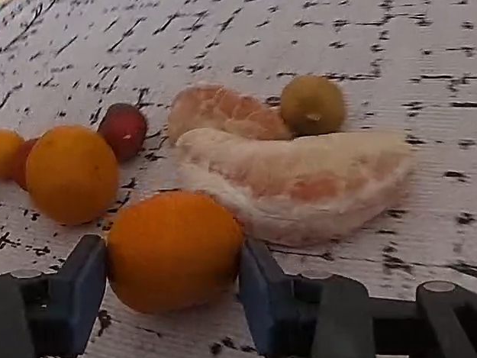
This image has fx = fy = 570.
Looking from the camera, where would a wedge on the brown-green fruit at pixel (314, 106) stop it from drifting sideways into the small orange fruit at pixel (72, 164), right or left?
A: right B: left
B
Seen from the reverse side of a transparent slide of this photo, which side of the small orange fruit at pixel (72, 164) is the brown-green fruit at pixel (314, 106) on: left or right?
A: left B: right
A
